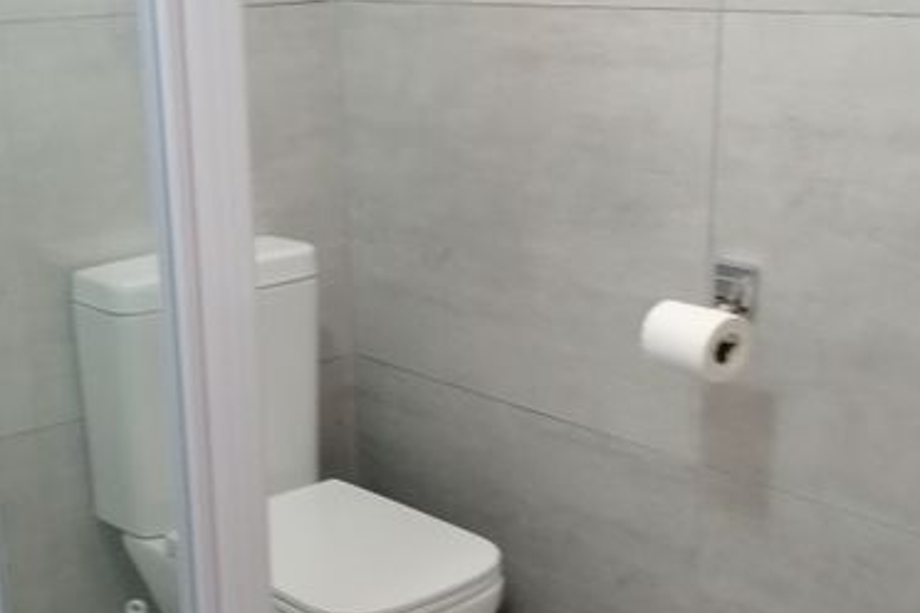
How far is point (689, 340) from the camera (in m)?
1.87
